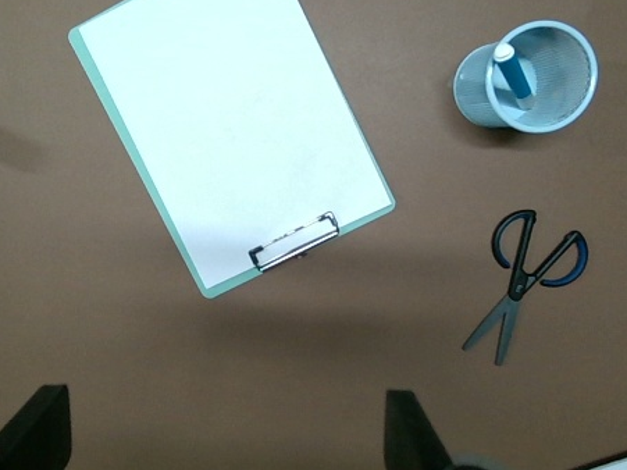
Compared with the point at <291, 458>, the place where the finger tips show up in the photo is higher.
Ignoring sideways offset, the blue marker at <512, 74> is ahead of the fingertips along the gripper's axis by 0.303m.
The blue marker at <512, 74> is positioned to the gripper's right.
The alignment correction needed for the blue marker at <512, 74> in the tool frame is 0.220m right and 0.137m up.
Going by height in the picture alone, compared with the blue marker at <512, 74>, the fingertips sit lower.
